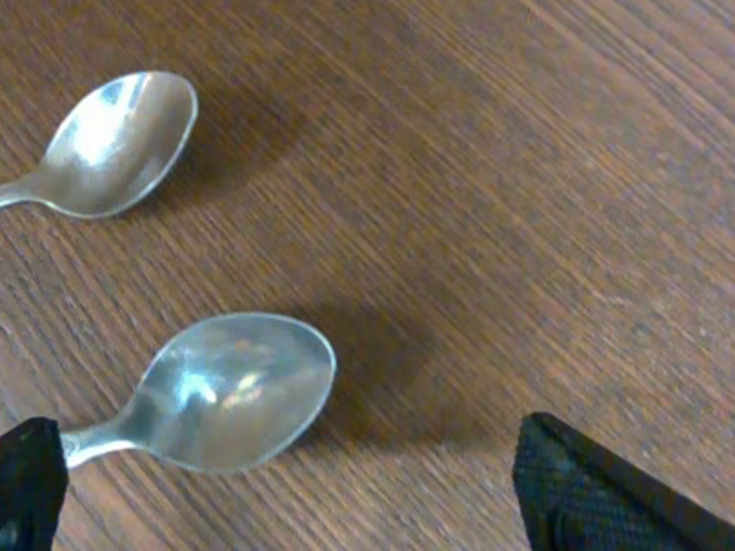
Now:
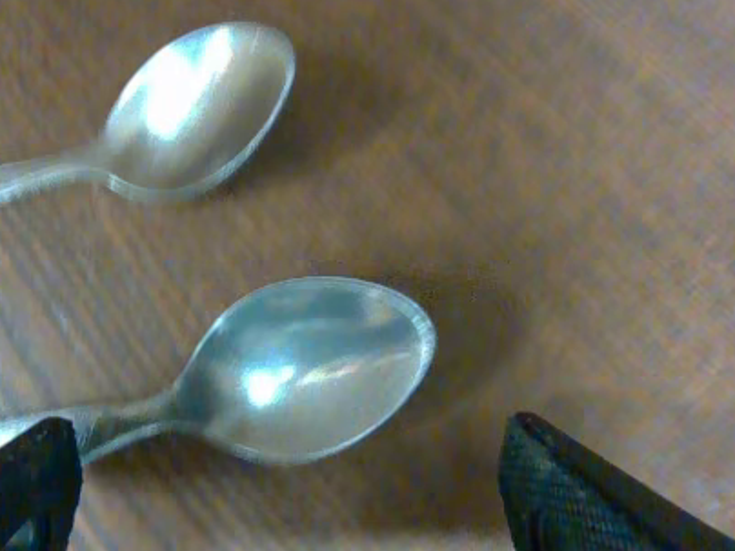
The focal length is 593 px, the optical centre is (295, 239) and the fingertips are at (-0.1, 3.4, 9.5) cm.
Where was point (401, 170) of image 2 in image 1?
[300, 188]
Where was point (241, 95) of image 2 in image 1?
[153, 132]
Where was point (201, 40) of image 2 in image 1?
[121, 88]
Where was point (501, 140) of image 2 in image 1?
[387, 160]
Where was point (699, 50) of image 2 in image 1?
[554, 81]
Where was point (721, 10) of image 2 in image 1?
[570, 48]
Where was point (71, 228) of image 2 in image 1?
[14, 246]
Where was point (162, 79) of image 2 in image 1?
[88, 119]
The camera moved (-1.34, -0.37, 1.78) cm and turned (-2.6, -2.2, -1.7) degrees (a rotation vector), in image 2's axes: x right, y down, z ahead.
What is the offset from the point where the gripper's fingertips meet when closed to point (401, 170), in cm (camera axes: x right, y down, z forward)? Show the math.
Match in image 1: (300, 188)
Lens distortion: small
With the camera's turn undone = (300, 188) rotated by (2.6, 2.2, 1.7) degrees = (325, 161)
Shift in x = 325 - 401 = -76 px
Pixels from centre = 325 - 295 = 30 px
Depth = (focal length × move right - pixels from centre × move ahead) / shift = (593 × (-1.34) - 30 × 1.78) / (-76) = (-794.62 - 53.4) / (-76) = -848.02 / (-76) = 11.2 cm
Right of the camera = (x - centre x) × depth / focal length = (401 - 295) × 11.2 / 593 = 2.0 cm
Down from the camera = (y - centre y) × depth / focal length = (170 - 239) × 11.2 / 593 = -1.3 cm
Offset = (right, down, depth) - fingertips = (2.0, -1.3, 11.2) - (-0.1, 3.4, 9.5) = (2.1, -4.7, 1.7) cm
Between the fingers? no
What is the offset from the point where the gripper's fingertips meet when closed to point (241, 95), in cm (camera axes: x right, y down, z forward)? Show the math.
Match in image 1: (153, 132)
Lens distortion: small
With the camera's turn undone = (153, 132) rotated by (2.6, 2.2, 1.7) degrees = (179, 101)
Shift in x = 179 - 241 = -62 px
Pixels from centre = 179 - 295 = -116 px
Depth = (focal length × move right - pixels from centre × move ahead) / shift = (593 × (-1.34) - (-116) × 1.78) / (-62) = (-794.62 - (-206.48)) / (-62) = -588.14 / (-62) = 9.5 cm
Right of the camera = (x - centre x) × depth / focal length = (241 - 295) × 9.5 / 593 = -0.9 cm
Down from the camera = (y - centre y) × depth / focal length = (95 - 239) × 9.5 / 593 = -2.3 cm
Offset = (right, down, depth) - fingertips = (-0.9, -2.3, 9.5) - (-0.1, 3.4, 9.5) = (-0.8, -5.7, 0.0) cm
Between the fingers? no
